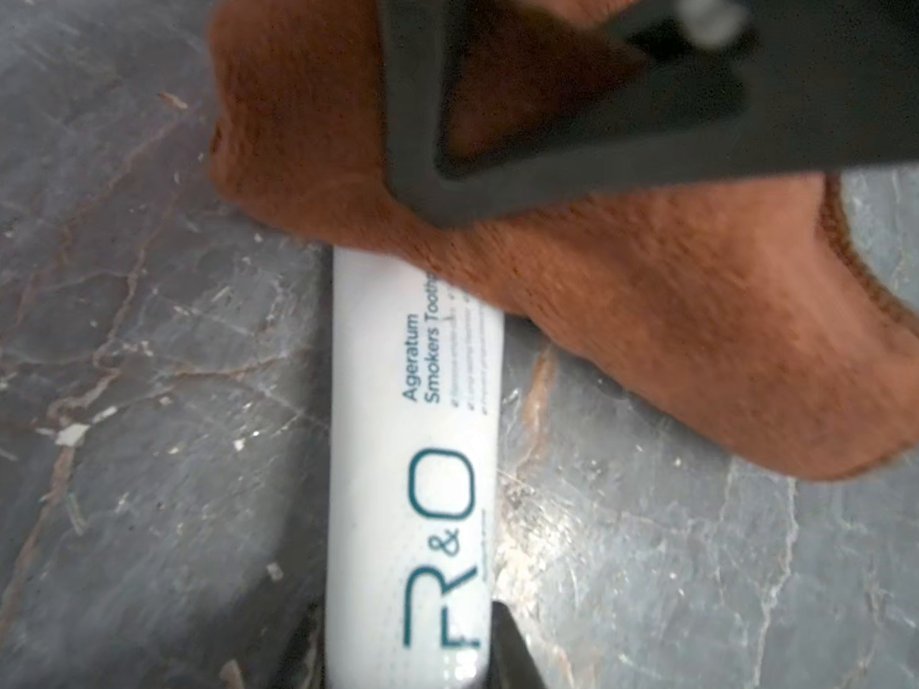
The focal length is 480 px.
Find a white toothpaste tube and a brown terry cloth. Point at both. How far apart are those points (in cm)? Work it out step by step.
White toothpaste tube: pixel (419, 335), depth ≈ 9.2 cm
Brown terry cloth: pixel (711, 290), depth ≈ 9.0 cm
Difference across the image ≈ 5.5 cm
Depth difference = 9.2 − 9.0 = 0.2 cm
Straight-line distance = √(difference across the image² + depth difference²) = √(5.5² + 0.2²) = 5.5 cm
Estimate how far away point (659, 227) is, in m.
0.086
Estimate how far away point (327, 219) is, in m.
0.097
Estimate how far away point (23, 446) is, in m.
0.093
